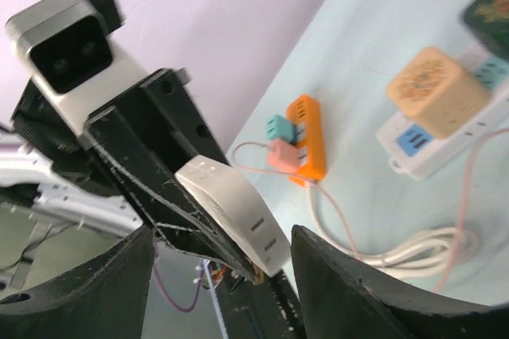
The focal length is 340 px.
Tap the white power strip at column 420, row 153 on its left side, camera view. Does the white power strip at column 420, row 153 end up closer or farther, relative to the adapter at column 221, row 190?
farther
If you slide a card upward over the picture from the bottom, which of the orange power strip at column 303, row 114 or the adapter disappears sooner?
the adapter
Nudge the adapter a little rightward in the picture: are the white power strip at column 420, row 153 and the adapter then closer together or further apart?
closer together
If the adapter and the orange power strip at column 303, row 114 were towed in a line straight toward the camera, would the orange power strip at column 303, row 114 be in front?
no
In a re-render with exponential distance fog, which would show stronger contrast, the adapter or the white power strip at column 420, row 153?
the adapter
